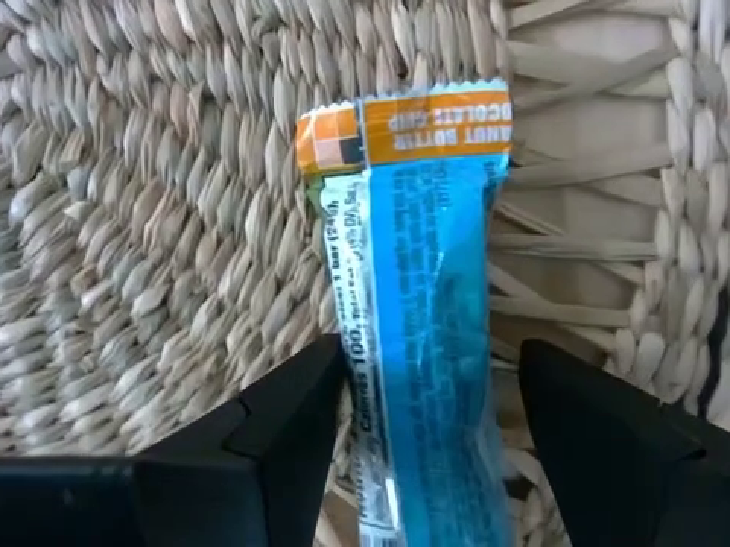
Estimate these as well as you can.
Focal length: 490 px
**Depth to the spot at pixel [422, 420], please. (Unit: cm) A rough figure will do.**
Approximately 9 centimetres

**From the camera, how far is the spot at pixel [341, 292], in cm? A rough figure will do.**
Approximately 9 centimetres

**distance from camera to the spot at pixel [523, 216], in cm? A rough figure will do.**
Approximately 10 centimetres

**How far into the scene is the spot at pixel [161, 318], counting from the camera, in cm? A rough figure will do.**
Approximately 11 centimetres

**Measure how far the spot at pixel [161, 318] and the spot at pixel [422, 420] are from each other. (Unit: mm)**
Approximately 60 millimetres

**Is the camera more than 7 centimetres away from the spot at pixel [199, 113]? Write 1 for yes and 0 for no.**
1

